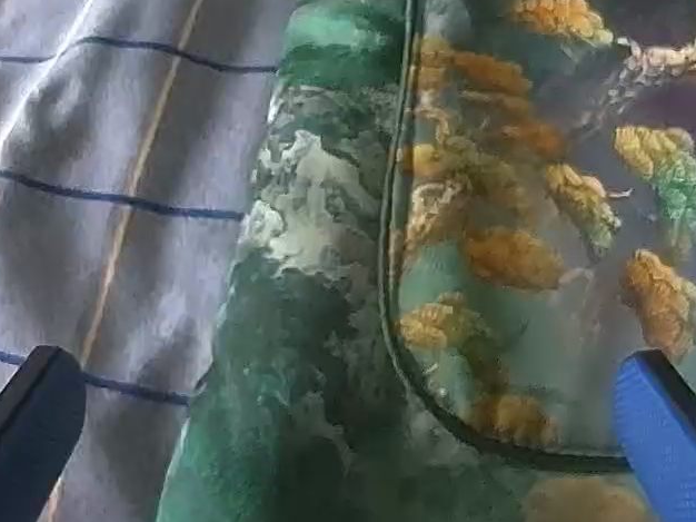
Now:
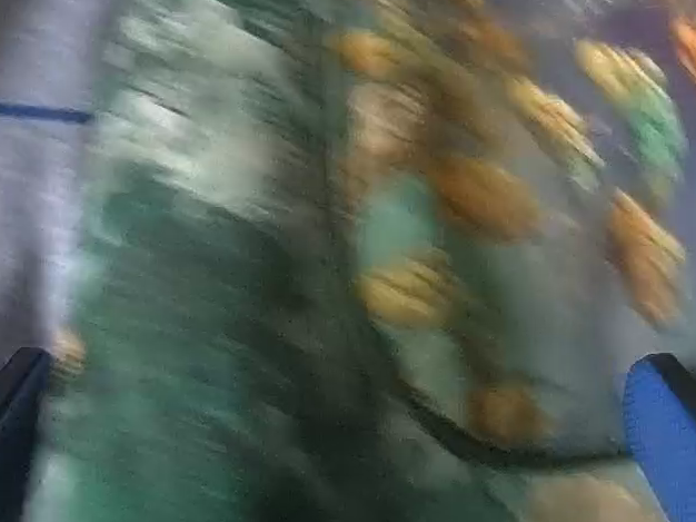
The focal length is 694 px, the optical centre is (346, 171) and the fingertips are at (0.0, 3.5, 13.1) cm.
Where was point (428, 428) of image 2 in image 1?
[445, 424]
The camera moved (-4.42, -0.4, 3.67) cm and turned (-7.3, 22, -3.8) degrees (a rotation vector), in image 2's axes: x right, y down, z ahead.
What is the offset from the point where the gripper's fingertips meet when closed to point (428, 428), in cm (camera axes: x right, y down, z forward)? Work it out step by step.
Same point in image 1: (445, 424)
Lens distortion: large, but it has little effect on this depth
With the camera's turn undone = (445, 424) rotated by (7.3, -22, 3.8) degrees = (162, 329)
Parallax in x = 162 - 428 = -266 px
Pixels from centre = 162 - 346 = -184 px
Depth = (focal length * move right - pixels from centre * move ahead) / parallax = (694 * (-4.42) - (-184) * 3.67) / (-266) = (-3067.48 - (-675.28)) / (-266) = -2392.2 / (-266) = 9.0 cm
Right of the camera: about 1.1 cm
Down from the camera: about 3.5 cm
From the fingertips = (right, down, depth) - fingertips = (1.1, 3.5, 9.0) - (0.0, 3.5, 13.1) = (1.1, 0.0, -4.1) cm
Is that point where the fingertips would close? maybe
